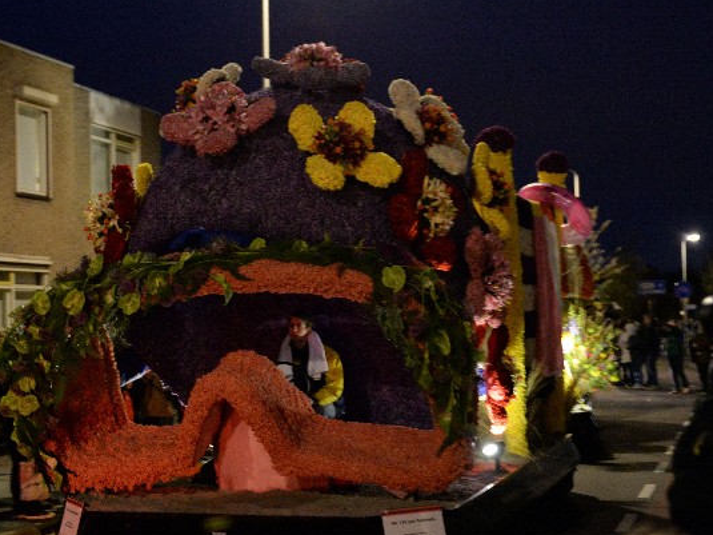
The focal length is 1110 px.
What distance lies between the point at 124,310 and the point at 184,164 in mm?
1316

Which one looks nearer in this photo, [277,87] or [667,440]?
[277,87]

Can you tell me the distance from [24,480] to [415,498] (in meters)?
4.54

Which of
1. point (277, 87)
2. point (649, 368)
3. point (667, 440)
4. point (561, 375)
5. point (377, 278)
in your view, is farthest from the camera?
point (649, 368)

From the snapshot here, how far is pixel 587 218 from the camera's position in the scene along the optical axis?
37.0ft

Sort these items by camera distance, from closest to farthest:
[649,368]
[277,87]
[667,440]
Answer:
1. [277,87]
2. [667,440]
3. [649,368]

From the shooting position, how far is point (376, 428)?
7982mm

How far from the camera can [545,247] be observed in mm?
10046

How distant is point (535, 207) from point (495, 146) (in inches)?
54.2

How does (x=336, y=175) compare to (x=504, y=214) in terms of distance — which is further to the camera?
(x=504, y=214)

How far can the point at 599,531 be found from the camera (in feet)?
33.3

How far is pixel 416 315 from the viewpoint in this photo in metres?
6.88

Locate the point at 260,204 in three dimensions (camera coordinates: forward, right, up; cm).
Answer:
(741, -64, 42)

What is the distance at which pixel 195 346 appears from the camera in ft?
30.9

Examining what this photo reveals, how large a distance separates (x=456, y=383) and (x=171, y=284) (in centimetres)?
188

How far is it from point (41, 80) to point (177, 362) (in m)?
12.0

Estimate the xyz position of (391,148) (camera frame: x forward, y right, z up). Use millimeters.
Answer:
(7689, 235, 815)

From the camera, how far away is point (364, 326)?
31.3 ft

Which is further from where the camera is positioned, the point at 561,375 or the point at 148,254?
the point at 561,375

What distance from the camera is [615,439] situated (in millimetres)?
17930

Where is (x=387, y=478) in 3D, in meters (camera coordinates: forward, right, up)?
(7.25, 0.20, -1.36)

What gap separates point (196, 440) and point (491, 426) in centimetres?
287

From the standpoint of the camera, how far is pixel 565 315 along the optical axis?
11608mm
